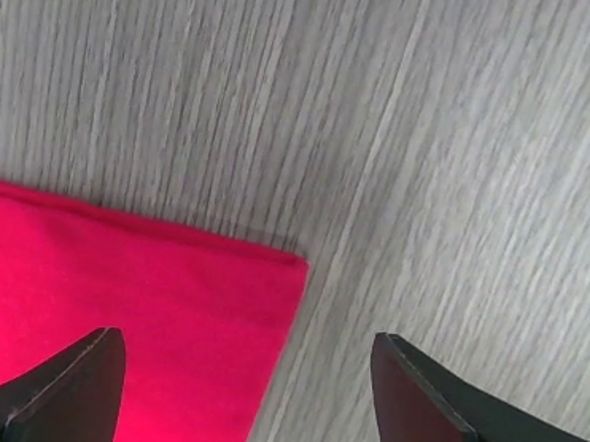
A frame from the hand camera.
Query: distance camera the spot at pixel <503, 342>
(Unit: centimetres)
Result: 17.3 centimetres
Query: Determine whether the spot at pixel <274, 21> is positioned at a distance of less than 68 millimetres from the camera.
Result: no
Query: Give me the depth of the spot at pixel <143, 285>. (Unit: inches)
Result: 6.7 inches
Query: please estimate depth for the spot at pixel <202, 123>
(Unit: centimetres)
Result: 15.8 centimetres
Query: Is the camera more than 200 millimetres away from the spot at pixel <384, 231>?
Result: no
